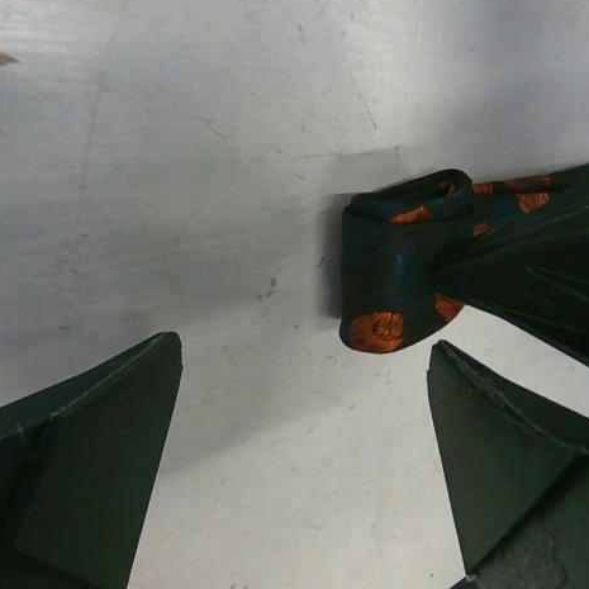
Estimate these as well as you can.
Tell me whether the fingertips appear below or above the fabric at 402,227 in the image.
below
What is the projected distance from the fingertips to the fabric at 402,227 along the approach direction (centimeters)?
5.4
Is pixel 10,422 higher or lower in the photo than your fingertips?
lower
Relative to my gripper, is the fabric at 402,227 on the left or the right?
right
